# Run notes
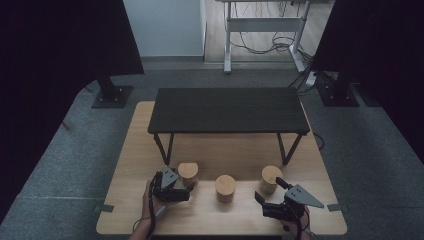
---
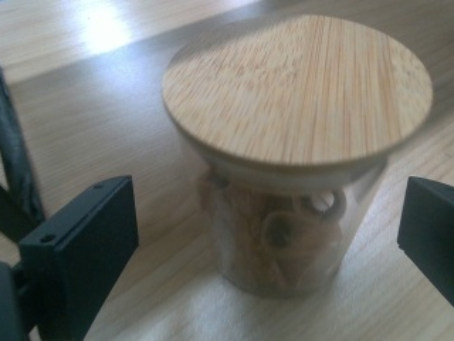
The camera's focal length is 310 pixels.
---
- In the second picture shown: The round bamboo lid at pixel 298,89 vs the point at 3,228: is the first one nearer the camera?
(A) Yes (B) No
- (A)
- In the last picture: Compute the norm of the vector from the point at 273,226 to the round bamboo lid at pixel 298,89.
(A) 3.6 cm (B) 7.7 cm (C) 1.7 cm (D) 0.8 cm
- (A)
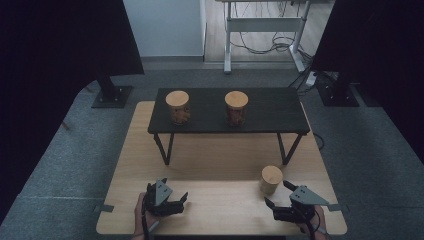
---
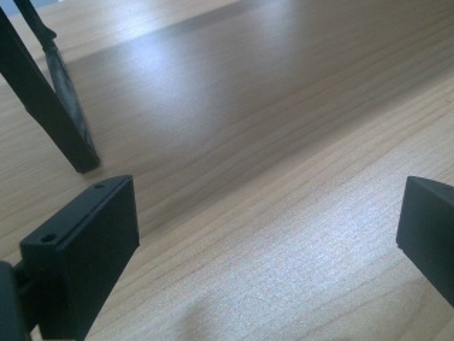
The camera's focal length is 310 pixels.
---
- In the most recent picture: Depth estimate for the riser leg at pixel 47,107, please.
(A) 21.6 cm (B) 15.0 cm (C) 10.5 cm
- (B)
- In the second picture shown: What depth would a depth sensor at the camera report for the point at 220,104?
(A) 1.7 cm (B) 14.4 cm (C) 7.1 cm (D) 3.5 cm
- (C)
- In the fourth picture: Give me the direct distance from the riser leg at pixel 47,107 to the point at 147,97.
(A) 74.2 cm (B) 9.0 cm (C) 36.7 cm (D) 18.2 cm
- (B)
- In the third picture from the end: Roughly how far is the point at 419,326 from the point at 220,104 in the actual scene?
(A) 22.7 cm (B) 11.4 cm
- (B)
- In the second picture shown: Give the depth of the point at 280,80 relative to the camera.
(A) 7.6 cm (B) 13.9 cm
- (A)
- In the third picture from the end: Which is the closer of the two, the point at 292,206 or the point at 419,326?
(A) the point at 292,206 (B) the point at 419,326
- (A)
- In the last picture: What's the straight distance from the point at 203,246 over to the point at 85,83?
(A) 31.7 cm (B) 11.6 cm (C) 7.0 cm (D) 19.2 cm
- (D)
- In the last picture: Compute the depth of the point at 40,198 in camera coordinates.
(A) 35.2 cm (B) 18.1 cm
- (B)
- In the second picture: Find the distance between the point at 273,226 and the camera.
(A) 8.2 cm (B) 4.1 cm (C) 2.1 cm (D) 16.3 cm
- (A)
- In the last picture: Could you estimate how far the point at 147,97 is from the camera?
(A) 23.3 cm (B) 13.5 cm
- (A)
